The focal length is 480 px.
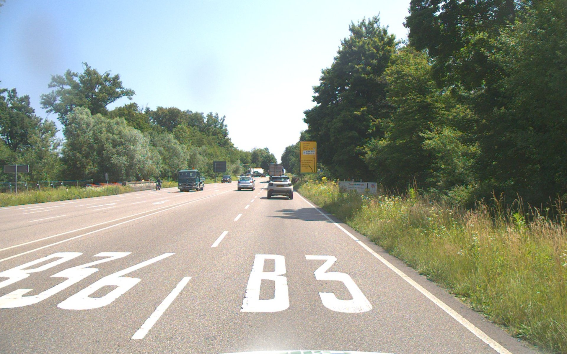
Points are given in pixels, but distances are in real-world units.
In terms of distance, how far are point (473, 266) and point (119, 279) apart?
5.25 m

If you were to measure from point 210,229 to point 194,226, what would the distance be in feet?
3.01

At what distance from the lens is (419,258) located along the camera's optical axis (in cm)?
828

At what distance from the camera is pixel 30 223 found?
54.9 ft

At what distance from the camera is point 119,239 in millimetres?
11311

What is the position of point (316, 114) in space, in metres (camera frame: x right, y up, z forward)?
(3.31, 6.75, 56.64)

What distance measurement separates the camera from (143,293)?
619 cm

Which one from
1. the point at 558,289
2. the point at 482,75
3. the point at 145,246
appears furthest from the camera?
the point at 482,75

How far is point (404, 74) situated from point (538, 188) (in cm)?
1776

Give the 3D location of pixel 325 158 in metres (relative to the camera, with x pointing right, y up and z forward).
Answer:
(4.43, 1.74, 56.71)

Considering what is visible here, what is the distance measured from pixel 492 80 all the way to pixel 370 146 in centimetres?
2296

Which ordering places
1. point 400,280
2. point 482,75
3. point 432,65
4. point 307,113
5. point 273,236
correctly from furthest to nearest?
point 307,113 > point 432,65 > point 482,75 > point 273,236 > point 400,280

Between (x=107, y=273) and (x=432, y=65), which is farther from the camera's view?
(x=432, y=65)

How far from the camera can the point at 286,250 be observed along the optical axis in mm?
9897

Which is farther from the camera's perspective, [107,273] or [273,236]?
[273,236]

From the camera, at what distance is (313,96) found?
60932 millimetres

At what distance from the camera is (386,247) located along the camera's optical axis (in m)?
10.4

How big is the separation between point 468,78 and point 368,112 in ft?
100

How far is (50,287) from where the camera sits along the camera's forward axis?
21.2 feet

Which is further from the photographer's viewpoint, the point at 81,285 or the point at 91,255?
the point at 91,255

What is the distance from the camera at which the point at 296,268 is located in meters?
7.92

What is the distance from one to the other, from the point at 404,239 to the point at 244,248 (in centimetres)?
331

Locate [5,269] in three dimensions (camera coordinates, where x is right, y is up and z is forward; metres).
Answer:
(-4.58, -1.47, 7.72)
